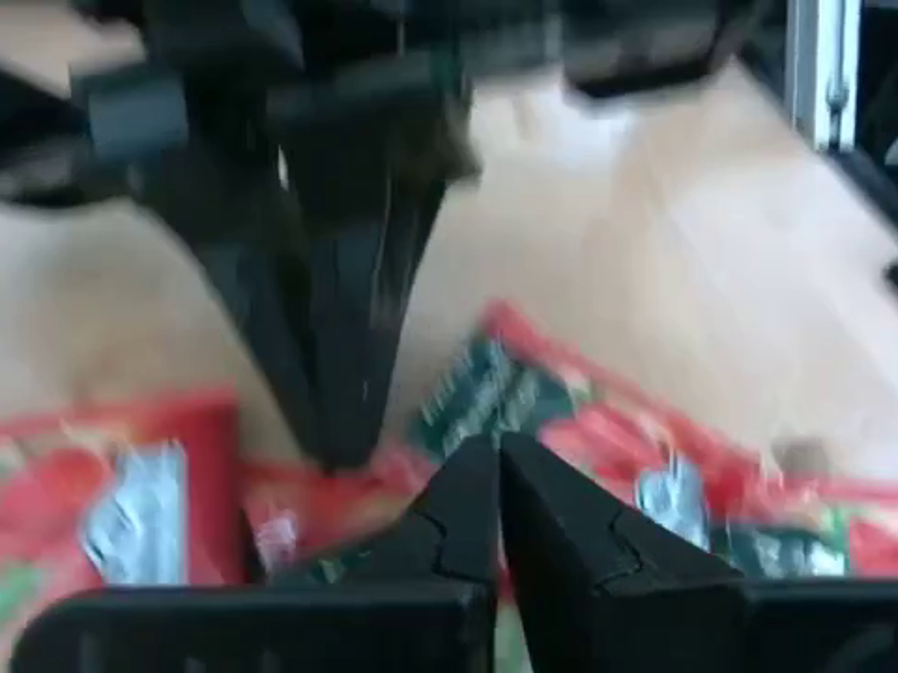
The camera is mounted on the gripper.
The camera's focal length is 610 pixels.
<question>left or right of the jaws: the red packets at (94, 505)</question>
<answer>left</answer>
